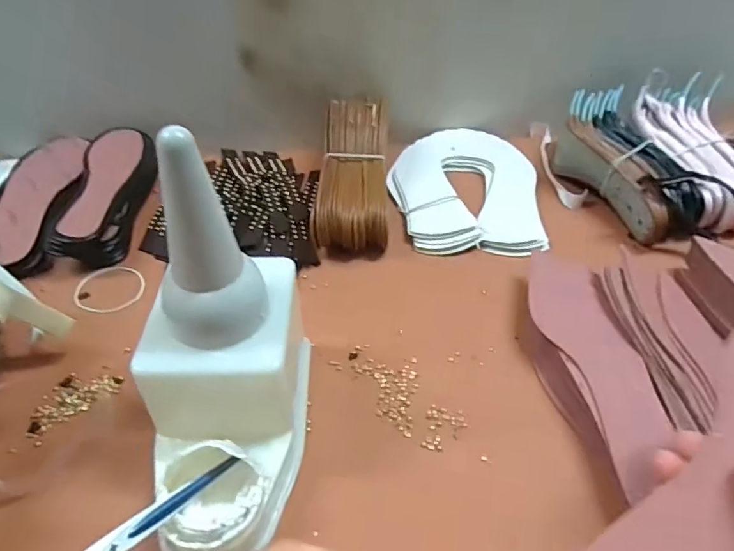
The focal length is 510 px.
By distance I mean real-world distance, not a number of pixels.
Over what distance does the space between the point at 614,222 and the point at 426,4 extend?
354 millimetres

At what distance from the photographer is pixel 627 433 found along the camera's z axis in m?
0.378

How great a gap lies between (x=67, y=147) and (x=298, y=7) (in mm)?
344

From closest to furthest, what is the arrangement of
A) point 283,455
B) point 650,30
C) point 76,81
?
point 283,455 < point 76,81 < point 650,30

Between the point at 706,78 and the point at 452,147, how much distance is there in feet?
3.225

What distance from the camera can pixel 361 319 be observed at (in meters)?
0.502

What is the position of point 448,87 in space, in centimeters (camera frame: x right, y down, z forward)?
(11.2, -25.8, 70.2)

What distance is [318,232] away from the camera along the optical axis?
53.5 centimetres

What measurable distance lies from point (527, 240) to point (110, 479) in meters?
0.462

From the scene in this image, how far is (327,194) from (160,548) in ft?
1.127

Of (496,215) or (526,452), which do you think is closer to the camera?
(526,452)

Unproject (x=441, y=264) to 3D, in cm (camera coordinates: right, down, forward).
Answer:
(8.1, -1.2, 55.5)

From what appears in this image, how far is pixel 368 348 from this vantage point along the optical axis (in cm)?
47.7

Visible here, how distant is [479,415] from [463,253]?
0.196m

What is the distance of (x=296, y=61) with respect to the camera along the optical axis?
2.149 ft

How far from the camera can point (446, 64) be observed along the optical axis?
68.6 centimetres

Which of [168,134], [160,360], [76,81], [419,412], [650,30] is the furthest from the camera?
[650,30]

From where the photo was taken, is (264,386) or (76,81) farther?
(76,81)

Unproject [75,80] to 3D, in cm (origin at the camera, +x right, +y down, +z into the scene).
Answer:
(-54.5, -36.3, 95.4)

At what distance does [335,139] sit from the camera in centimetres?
61.3

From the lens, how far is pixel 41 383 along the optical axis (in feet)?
1.410

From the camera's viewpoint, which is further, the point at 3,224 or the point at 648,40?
the point at 648,40

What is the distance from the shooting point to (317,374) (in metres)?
0.453
